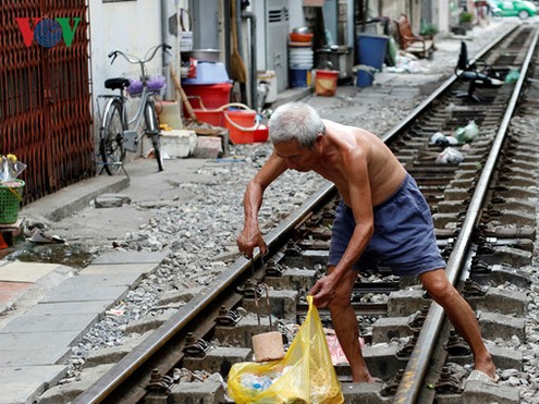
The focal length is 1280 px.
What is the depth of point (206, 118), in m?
18.09
